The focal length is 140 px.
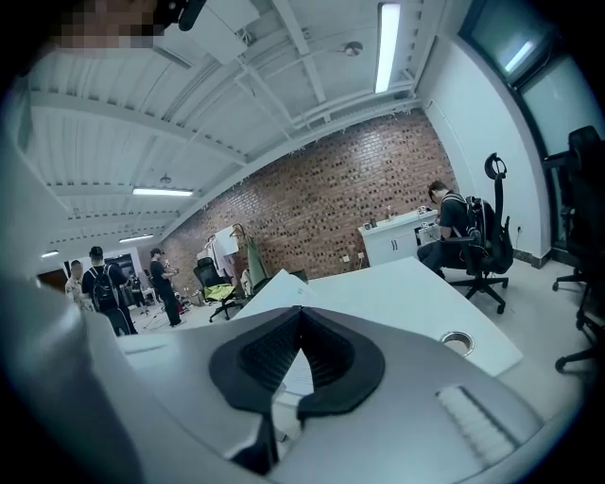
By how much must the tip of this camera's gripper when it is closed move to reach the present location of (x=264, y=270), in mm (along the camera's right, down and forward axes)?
(-645, 508, 2227)

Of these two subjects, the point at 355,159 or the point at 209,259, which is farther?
the point at 209,259

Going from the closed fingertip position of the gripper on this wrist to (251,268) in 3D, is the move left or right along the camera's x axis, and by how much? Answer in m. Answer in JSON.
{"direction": "left", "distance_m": 0.822}

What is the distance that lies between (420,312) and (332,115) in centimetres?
270.9

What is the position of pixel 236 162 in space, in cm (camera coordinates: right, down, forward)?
(-122.0, -139.8, 232.5)

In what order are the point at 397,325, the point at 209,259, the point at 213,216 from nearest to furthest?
the point at 397,325 → the point at 209,259 → the point at 213,216

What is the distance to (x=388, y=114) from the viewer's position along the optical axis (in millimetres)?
1652

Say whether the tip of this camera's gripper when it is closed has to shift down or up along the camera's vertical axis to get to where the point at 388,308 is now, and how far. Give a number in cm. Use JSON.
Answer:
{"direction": "down", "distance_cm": 13.6}

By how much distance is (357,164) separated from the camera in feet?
6.39

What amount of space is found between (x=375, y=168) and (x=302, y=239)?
5.257ft

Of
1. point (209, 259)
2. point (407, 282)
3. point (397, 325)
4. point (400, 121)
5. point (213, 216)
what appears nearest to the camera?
point (397, 325)

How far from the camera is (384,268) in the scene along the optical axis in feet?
1.86

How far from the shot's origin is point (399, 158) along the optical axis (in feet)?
5.68

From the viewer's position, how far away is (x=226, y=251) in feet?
8.00

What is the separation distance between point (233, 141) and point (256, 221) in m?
1.49

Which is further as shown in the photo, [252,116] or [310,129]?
[310,129]

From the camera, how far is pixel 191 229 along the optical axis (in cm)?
335.2

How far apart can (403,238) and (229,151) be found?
296.7 centimetres

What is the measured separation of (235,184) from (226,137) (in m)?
1.00

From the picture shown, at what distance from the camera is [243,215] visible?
2710mm

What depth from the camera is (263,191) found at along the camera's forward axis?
2.51m

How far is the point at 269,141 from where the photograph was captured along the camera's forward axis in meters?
2.33

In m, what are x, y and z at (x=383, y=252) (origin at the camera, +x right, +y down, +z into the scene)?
(1.004, 0.190, 1.639)

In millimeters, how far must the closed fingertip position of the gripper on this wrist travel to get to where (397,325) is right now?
300

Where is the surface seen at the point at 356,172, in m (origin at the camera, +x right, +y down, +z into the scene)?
(0.814, -0.983, 1.970)

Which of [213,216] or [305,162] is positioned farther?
[213,216]

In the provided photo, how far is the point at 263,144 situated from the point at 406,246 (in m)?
2.85
